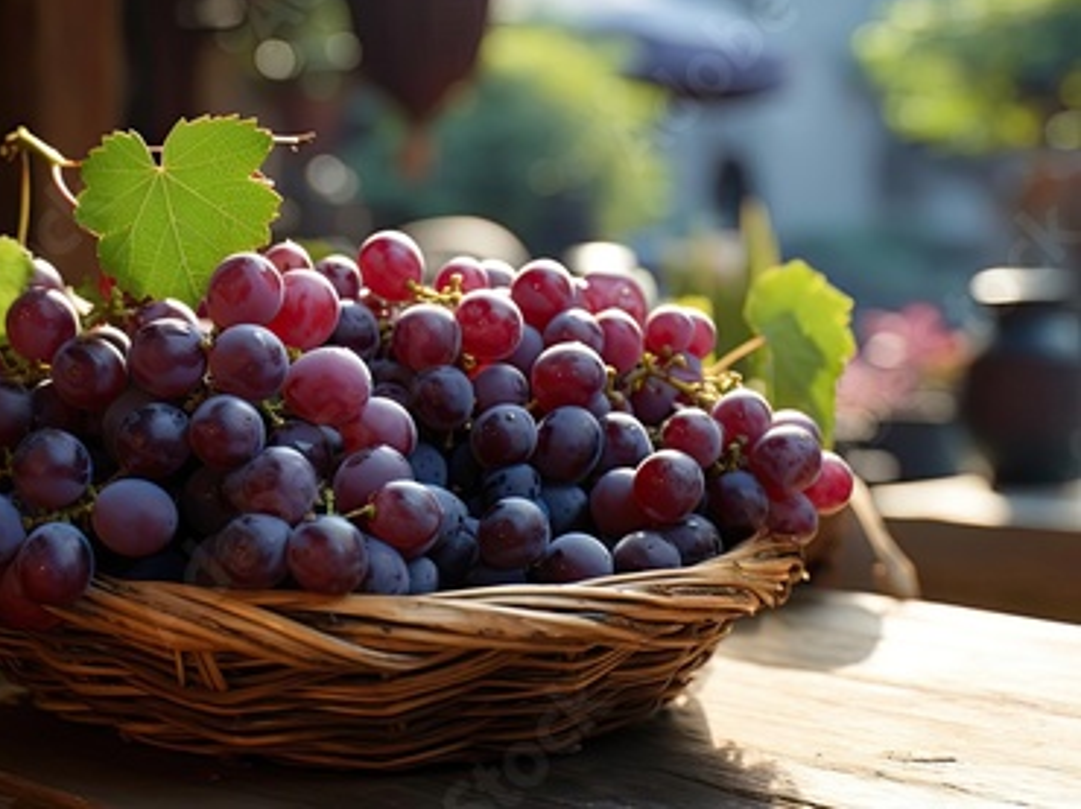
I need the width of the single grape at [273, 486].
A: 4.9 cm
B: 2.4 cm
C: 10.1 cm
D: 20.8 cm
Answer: B
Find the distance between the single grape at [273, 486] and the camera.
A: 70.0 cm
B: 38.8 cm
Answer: A
